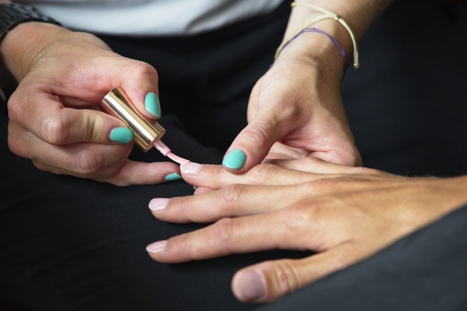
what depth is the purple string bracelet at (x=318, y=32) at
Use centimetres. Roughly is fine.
54
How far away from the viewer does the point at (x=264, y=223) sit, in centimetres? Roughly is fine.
39
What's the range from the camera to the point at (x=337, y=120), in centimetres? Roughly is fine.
48
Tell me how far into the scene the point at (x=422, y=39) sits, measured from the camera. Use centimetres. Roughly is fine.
63
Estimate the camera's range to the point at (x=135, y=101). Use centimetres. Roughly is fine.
44
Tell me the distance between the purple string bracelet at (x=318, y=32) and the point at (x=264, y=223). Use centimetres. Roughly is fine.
20
